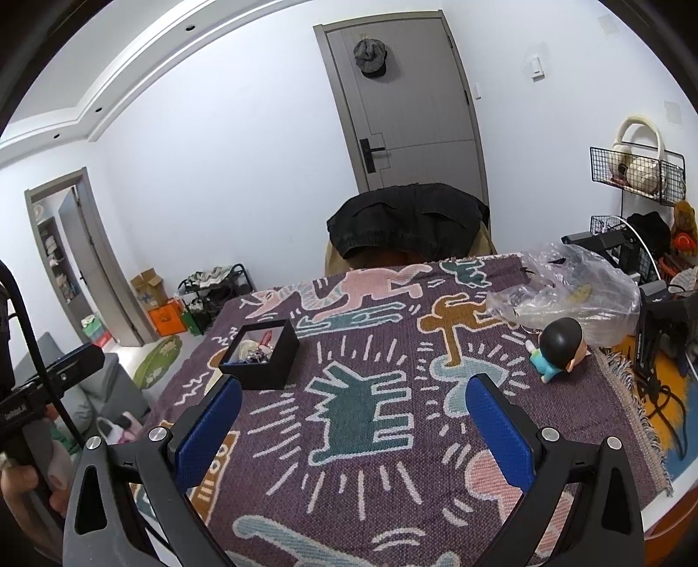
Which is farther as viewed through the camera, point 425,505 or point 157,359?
point 157,359

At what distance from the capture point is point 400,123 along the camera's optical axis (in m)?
1.429

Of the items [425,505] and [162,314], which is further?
[162,314]

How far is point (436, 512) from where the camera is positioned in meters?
0.195

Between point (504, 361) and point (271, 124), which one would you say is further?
point (271, 124)

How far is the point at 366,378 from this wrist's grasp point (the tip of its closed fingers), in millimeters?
269

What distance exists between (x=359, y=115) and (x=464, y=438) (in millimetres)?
1768

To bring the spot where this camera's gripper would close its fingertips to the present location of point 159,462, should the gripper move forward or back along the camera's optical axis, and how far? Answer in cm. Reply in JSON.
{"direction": "back", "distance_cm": 7.9}

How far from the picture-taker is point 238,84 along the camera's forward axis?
1.291m

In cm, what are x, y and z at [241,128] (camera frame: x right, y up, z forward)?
(-78.1, 119.8, 147.4)

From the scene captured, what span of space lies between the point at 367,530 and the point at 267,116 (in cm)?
201.4

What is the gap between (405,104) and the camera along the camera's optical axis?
1354 mm

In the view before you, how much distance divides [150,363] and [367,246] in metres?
2.414

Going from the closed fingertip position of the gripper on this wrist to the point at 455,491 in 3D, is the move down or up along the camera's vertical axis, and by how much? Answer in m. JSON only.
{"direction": "down", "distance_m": 0.158}

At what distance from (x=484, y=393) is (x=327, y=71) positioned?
191.4 centimetres

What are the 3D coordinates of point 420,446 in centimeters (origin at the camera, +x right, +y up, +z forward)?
(7.6, -16.4, 26.4)

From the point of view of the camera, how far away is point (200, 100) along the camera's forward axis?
1332 mm

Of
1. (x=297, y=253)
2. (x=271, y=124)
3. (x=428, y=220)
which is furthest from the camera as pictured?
(x=297, y=253)

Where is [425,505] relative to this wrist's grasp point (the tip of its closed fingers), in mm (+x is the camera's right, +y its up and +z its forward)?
(71, -169, 76)

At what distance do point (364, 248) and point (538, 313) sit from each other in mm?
571

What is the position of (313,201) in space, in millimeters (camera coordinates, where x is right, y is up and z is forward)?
(-274, 680, 1753)

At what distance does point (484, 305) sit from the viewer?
454mm

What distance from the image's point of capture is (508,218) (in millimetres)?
1382

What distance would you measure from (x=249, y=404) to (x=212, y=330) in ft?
1.013

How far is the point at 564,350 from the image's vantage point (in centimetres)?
23.7

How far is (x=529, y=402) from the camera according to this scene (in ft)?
0.868

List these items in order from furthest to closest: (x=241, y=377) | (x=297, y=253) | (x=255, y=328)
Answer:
(x=297, y=253)
(x=255, y=328)
(x=241, y=377)
